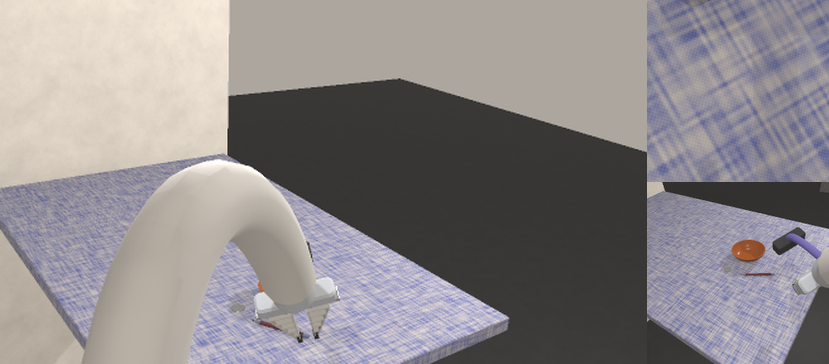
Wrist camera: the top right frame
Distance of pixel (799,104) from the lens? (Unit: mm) Approx. 212 millimeters.
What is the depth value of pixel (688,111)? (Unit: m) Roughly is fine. Approx. 0.19 meters.
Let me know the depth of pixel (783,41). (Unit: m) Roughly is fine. Approx. 0.22 meters.
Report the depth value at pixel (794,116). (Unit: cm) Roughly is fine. Approx. 21 centimeters.
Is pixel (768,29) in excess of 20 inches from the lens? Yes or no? No.
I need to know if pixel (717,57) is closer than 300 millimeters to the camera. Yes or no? Yes.
